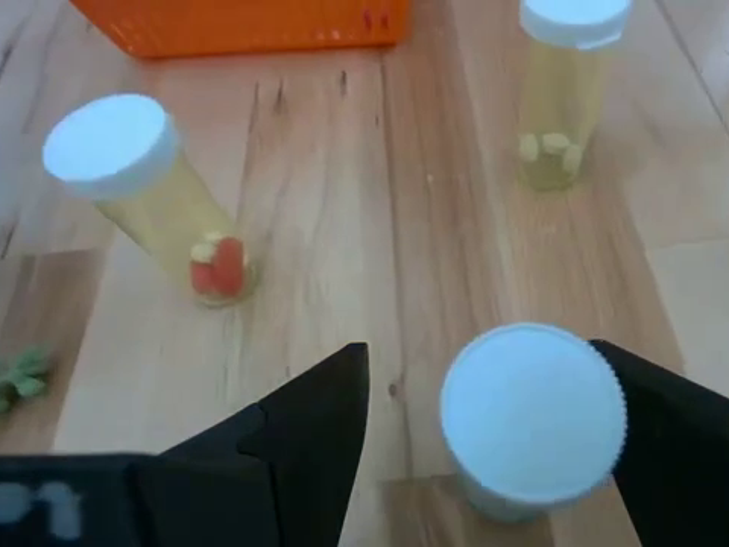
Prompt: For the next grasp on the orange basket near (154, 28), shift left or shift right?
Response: Left

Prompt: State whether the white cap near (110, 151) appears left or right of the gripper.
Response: Left

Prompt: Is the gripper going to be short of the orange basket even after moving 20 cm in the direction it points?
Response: No

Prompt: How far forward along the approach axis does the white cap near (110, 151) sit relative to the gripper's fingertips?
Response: ~0.9 cm

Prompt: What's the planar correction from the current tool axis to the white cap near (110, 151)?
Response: Left 7.9 cm and up 4.5 cm

